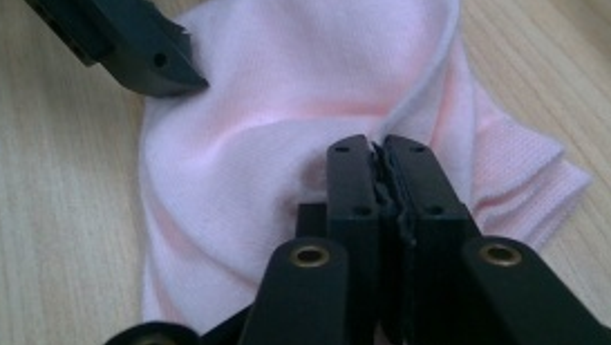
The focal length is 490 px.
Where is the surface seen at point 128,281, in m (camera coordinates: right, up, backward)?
(-0.039, -0.024, -0.110)

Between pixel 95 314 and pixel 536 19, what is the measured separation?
144mm

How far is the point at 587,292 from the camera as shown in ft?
0.365

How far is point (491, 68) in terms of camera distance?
13.5 centimetres

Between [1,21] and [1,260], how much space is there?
0.227 feet

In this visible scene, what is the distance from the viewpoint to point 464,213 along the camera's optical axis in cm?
6.7

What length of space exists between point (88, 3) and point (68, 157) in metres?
0.041

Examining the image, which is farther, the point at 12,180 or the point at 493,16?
the point at 493,16

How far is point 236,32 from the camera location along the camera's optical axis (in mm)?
101

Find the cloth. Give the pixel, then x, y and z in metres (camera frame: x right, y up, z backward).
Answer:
(307, 86), at (0.001, 0.018, -0.103)

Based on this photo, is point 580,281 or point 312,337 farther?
point 580,281

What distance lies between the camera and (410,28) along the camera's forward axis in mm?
96

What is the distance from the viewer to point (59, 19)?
10.1cm

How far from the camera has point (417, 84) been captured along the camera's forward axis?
98mm

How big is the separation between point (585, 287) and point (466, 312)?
0.219 ft

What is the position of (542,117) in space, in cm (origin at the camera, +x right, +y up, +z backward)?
(6.5, 1.5, -12.9)

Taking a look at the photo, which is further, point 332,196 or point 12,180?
point 12,180

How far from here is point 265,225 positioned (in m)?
0.097
